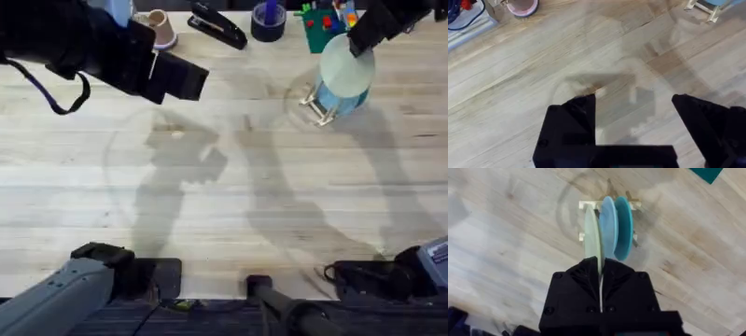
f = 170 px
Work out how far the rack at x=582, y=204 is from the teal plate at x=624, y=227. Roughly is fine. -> Just about 11 cm.
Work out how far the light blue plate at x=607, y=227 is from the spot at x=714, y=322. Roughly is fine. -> Just about 46 cm.
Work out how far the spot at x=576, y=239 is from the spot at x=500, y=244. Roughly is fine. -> Just about 17 cm.
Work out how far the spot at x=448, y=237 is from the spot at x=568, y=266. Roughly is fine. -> Just about 26 cm.
